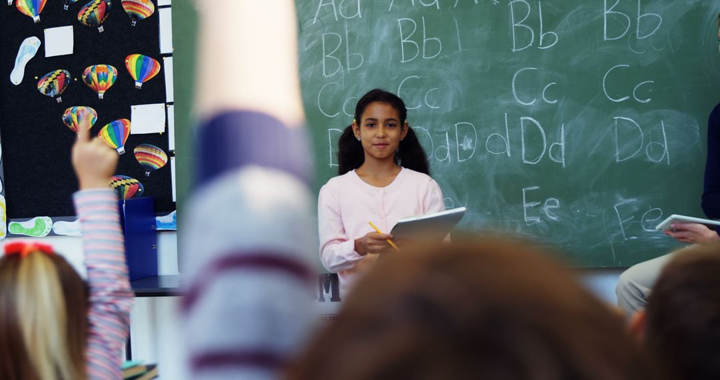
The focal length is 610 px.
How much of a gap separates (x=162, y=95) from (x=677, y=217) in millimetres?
2577

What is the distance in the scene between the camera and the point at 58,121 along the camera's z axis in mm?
3516

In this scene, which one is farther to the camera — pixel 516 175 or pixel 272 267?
pixel 516 175

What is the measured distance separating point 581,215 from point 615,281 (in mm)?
365

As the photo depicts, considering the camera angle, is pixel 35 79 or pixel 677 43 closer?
pixel 677 43

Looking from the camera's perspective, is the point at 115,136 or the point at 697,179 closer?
the point at 697,179

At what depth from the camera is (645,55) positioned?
2.75 metres

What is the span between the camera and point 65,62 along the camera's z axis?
11.5 ft

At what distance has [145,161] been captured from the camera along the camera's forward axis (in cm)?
336

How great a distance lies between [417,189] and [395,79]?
2.55 feet

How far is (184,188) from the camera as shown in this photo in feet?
10.4

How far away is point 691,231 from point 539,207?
755 millimetres

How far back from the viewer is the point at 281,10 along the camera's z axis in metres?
0.24

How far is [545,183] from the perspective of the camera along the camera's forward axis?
111 inches

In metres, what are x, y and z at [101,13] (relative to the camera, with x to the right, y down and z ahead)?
(-1.46, -1.00, 3.43)

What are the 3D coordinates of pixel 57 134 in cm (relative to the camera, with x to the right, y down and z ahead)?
(-175, -32, 352)

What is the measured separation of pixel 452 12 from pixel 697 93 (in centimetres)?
116

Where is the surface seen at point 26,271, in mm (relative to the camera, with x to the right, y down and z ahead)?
(-587, 143, 1068)

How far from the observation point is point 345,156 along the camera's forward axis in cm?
276

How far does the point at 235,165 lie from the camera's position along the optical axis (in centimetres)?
21

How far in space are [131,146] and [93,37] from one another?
68 cm

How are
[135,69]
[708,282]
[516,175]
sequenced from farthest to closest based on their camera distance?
1. [135,69]
2. [516,175]
3. [708,282]

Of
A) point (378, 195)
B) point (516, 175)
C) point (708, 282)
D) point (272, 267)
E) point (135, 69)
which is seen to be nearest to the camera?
point (272, 267)
